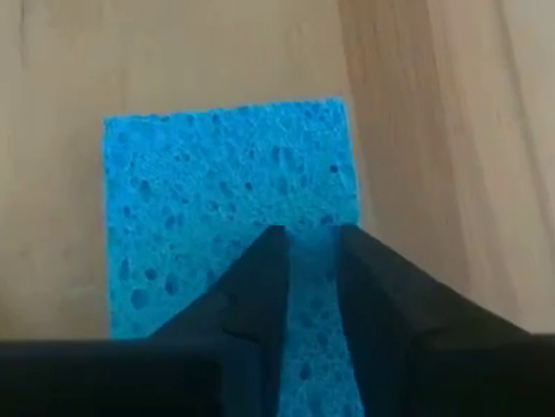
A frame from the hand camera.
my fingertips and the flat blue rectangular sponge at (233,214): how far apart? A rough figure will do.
Approximately 2 cm
